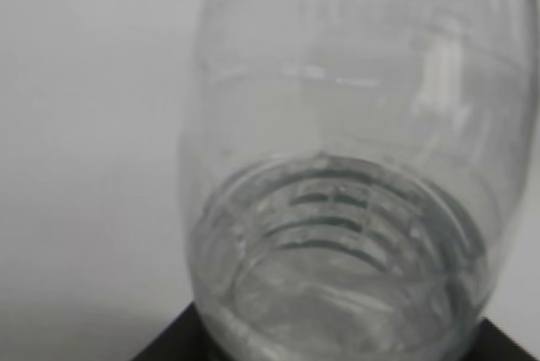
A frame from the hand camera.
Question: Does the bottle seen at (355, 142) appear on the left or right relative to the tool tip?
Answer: Right

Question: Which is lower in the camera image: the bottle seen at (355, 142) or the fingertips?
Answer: The fingertips

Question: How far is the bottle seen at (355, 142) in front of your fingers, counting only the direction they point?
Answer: About 7.3 inches

